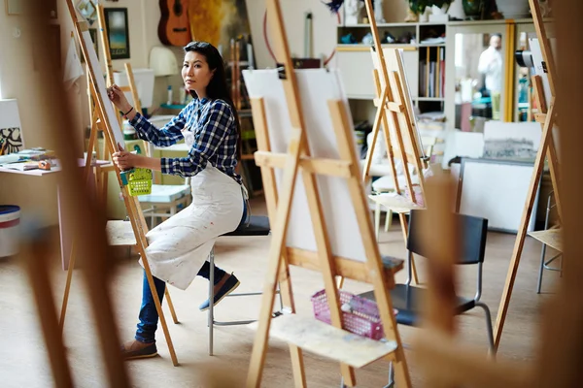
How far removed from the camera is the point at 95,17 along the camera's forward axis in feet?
18.9

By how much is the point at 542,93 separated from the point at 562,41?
306cm

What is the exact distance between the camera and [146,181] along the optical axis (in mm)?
3281

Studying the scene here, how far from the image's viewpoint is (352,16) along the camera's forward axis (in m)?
6.42

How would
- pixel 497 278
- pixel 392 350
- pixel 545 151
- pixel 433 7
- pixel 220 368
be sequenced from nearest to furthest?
pixel 220 368 < pixel 392 350 < pixel 545 151 < pixel 497 278 < pixel 433 7

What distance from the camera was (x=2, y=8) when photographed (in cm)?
511

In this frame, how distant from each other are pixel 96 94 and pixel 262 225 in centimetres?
95

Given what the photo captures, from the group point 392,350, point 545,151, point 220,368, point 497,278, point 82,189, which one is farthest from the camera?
point 497,278

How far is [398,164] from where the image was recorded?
560 cm

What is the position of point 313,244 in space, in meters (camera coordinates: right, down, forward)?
(0.07, 0.15, 2.32)

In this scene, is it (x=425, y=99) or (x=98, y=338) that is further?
(x=425, y=99)

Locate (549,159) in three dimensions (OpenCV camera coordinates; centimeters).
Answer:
(110, -15, 331)

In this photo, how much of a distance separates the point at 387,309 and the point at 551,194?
325 centimetres

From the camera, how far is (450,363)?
0.75 meters

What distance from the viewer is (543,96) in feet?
11.5

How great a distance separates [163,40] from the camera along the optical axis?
6418mm

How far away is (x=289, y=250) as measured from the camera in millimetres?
2365

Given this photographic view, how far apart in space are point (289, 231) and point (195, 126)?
46.1 inches

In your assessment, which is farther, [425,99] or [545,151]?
[425,99]

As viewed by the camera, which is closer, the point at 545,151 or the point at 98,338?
the point at 98,338

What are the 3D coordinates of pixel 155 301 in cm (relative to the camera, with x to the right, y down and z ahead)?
(-57, 45, 328)

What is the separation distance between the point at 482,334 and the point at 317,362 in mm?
838

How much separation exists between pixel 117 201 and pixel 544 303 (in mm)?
4882
